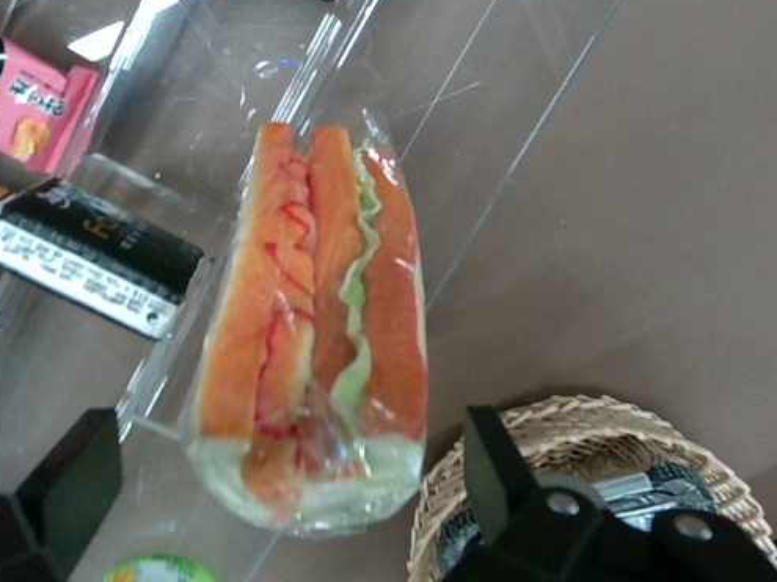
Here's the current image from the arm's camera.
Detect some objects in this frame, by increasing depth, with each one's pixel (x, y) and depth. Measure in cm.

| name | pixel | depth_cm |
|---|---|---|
| plastic wrapped sandwich bread | [306, 411] | 12.1 |
| woven wicker basket | [594, 440] | 36.5 |

